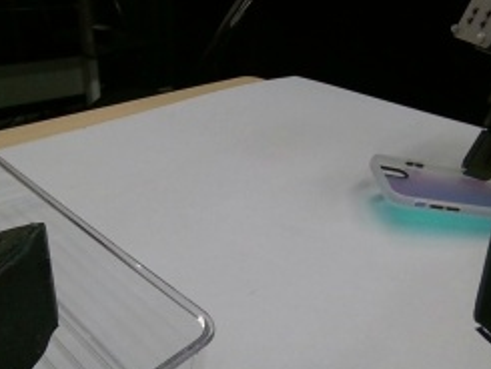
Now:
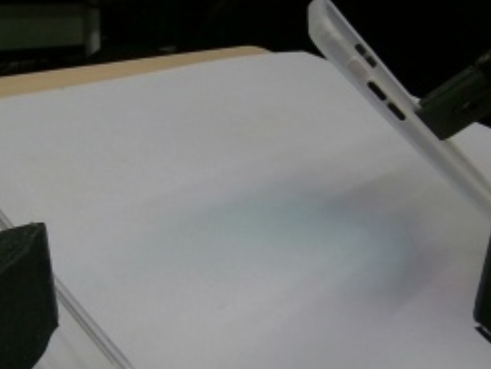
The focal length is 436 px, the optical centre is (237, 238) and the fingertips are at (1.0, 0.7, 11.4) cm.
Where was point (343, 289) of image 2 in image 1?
[360, 274]
